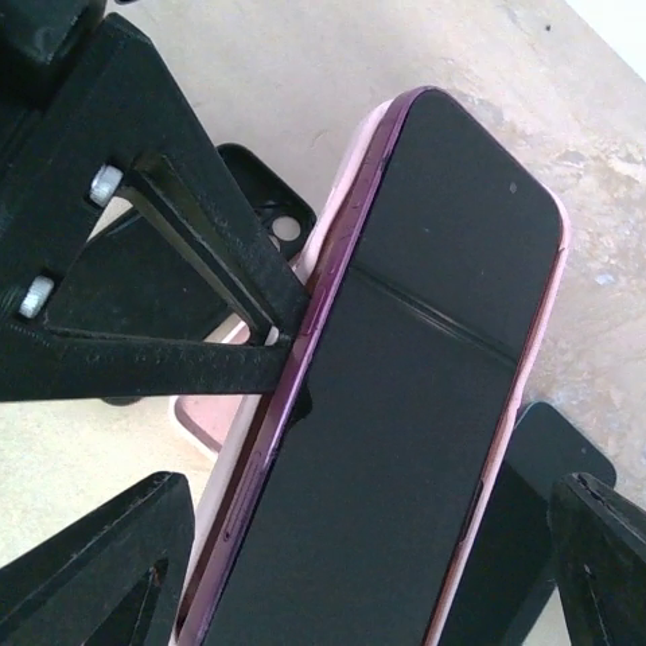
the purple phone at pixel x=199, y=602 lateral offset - 3.5 centimetres to the left.
